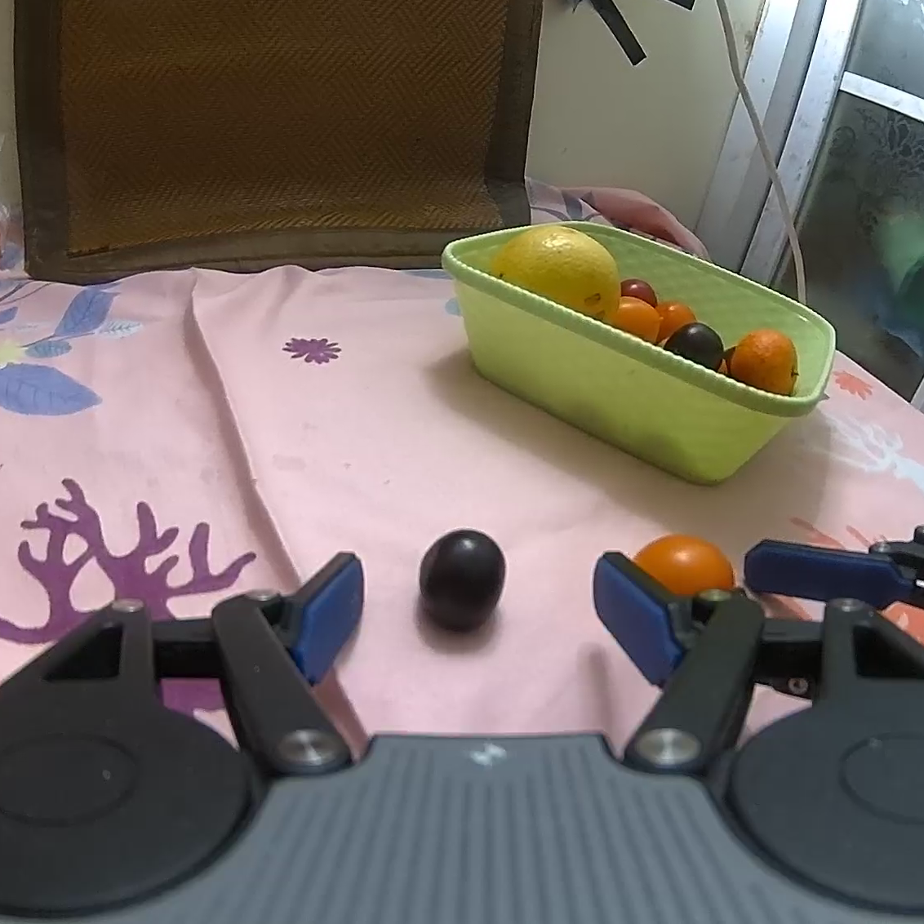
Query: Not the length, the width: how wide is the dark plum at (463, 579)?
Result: 2.2 centimetres.
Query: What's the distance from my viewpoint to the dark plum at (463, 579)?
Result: 14.8 centimetres.
